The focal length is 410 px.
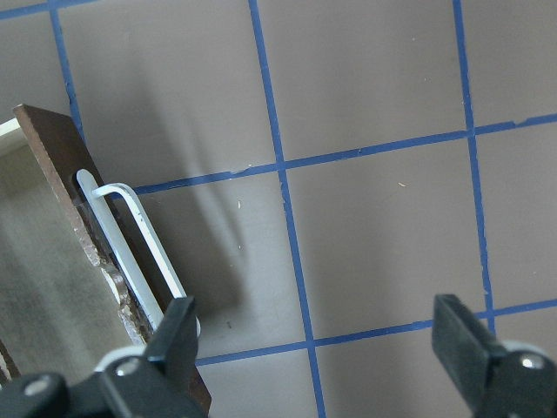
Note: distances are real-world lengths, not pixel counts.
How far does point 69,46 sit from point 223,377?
1.491 feet

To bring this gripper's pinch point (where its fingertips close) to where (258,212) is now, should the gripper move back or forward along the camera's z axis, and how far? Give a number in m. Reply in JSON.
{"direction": "forward", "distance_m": 0.351}

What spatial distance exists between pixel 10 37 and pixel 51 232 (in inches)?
9.47

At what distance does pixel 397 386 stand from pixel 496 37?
1.498 ft

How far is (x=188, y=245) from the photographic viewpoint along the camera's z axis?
51.4 centimetres

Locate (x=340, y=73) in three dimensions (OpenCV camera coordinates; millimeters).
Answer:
(66, -161, 489)

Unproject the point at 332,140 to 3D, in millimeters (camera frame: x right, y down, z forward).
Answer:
(57, -82, 500)

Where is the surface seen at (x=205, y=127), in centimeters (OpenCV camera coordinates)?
(-9.7, -9.7, 49.6)

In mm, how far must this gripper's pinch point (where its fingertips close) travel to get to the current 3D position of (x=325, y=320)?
387

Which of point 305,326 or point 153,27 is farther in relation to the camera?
point 305,326

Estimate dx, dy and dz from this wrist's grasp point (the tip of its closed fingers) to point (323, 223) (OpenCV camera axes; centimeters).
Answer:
(3.6, -1.9, 35.3)

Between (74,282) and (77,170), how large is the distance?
16.3 centimetres

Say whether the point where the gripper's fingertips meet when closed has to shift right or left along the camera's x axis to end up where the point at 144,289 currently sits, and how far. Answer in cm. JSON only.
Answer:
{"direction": "left", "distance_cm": 13.6}

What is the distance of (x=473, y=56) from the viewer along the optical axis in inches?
19.20

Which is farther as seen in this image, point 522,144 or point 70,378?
point 522,144

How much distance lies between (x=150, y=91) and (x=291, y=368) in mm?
394

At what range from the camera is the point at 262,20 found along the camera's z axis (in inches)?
18.95

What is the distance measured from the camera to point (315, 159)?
0.503 meters

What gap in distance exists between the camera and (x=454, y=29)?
0.483m

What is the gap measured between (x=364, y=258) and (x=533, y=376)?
0.427m

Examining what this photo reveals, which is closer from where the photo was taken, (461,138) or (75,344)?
(75,344)

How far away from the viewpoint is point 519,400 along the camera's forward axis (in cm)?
8.4

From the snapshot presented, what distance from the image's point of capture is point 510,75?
0.491 m

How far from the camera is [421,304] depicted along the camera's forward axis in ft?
1.728

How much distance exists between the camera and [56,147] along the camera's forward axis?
0.337 m
